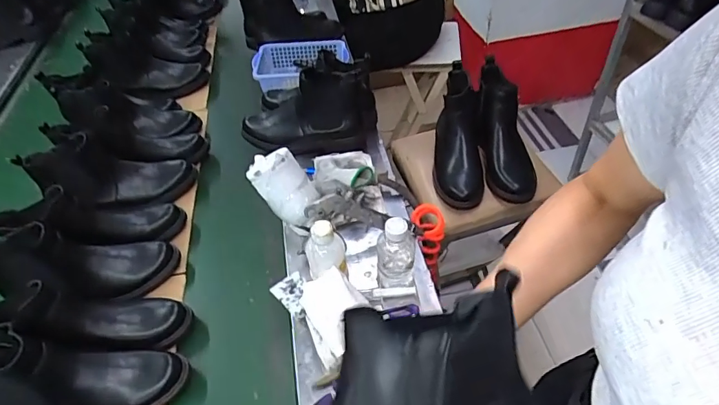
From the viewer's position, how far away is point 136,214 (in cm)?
85.3

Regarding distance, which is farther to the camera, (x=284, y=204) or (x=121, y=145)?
(x=121, y=145)

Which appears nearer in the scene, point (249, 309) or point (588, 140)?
point (249, 309)

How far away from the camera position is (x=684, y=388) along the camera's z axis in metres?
0.216

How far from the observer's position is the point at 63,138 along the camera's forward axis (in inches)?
34.92

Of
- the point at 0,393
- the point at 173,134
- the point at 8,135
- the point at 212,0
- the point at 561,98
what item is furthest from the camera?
the point at 561,98

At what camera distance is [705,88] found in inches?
9.17

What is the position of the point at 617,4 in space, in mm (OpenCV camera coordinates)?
(1222, -940, 2140)

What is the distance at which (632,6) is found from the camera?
1.346 meters

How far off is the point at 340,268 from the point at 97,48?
0.972m

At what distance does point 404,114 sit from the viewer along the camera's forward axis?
82.88 inches

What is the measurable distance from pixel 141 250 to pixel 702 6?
4.733ft

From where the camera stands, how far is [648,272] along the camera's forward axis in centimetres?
24.6

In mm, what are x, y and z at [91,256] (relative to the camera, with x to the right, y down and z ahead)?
(-449, 90, 755)

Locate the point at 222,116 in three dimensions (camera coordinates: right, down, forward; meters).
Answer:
(-0.362, -0.227, 1.195)

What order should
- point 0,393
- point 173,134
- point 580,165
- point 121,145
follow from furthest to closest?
1. point 580,165
2. point 173,134
3. point 121,145
4. point 0,393

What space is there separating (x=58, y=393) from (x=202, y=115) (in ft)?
2.419

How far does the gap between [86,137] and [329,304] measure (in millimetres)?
590

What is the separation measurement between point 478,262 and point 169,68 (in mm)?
1025

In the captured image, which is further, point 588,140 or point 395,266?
point 588,140

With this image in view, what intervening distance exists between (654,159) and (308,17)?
49.35 inches

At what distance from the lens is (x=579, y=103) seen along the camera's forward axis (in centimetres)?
235.3

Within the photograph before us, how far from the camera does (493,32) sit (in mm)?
1964
